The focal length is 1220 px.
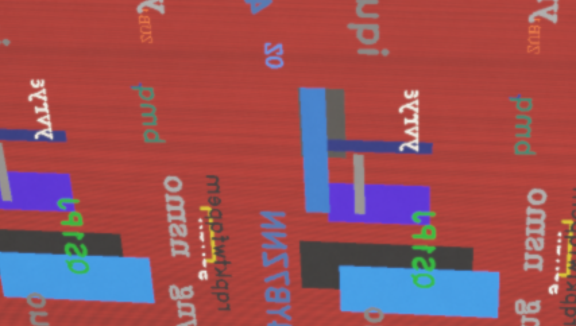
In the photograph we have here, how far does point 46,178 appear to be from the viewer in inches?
12.30

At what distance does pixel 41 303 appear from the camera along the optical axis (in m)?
0.331

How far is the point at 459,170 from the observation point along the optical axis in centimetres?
29.2

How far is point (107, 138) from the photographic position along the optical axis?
304 millimetres

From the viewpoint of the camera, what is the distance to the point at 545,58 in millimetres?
275

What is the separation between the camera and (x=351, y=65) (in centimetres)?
28.4

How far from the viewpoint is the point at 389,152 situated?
0.962 ft

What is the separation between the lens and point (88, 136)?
1.000 feet

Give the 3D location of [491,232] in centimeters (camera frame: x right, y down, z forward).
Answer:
(5.0, 1.7, 29.9)

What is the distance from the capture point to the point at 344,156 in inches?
11.64
